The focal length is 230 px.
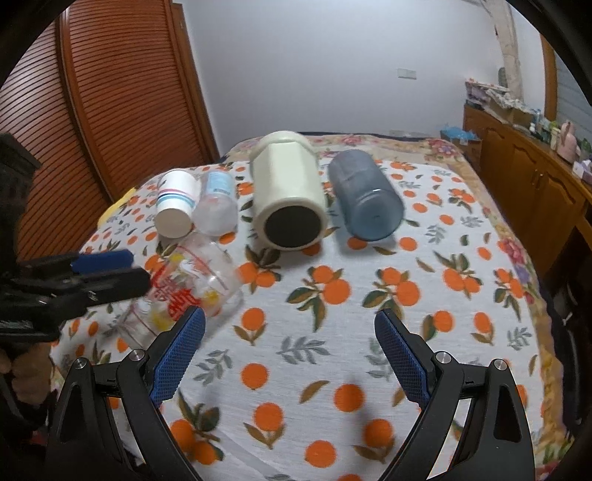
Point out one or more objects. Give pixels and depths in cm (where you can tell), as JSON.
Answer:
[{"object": "glass", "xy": [189, 285]}, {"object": "cloth", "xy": [333, 352], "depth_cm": 15.4}]

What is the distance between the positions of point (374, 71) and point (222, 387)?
7.286 feet

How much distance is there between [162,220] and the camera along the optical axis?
25.4 centimetres

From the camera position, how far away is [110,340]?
0.17 meters

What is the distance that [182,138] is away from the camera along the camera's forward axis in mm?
1072

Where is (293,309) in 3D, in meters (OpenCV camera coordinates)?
(0.003, 0.054, 0.186)

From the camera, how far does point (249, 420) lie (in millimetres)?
122

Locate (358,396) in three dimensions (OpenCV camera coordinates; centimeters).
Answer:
(4.7, 10.4, 12.6)

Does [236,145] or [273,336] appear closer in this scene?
[273,336]

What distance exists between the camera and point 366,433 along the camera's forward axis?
4.13 inches

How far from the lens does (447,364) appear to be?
61 millimetres

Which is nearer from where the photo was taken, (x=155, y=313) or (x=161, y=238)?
(x=155, y=313)

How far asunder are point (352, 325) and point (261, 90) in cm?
225.0

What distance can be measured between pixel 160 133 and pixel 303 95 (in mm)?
1408

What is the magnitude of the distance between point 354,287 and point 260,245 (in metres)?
0.11

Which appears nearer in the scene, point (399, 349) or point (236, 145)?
point (399, 349)

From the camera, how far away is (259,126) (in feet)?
6.77

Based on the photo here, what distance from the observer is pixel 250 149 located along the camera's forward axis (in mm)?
1225
